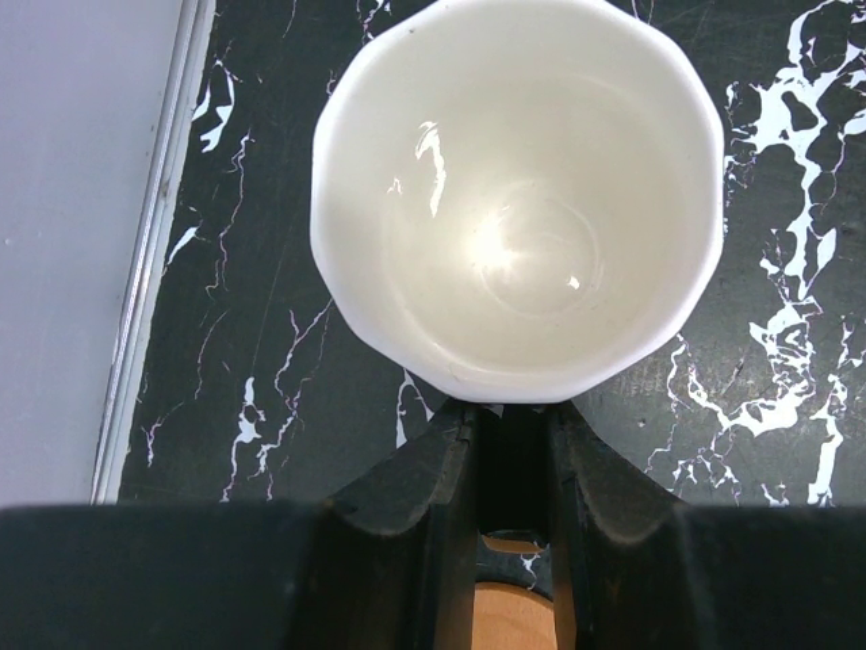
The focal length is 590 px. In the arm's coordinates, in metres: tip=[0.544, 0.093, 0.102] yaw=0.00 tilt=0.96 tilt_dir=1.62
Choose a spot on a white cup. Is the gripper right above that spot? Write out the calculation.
White cup: pixel (518, 229)
Spot straight below the gripper: (513, 400)
Offset right in the picture ≈ 0.002 m
Offset up in the picture ≈ 0.040 m
Picture right, in the arm's axes = (cos(yaw), sin(yaw)) = (cos(0.00), sin(0.00)) = (1.000, 0.000)
Picture up, in the arm's axes = (-sin(yaw), cos(yaw)) = (0.000, 1.000)
Move = offset right * picture right + offset up * picture up = 0.002 * (1.000, 0.000) + 0.040 * (0.000, 1.000) = (0.002, 0.040) m
Target = tip + move = (0.544, 0.093) + (0.002, 0.040) = (0.546, 0.133) m
Length of the move = sqrt(0.002^2 + 0.040^2) = 0.040 m
Lined up (within 0.02 m)? 0.040 >= 0.02, so no
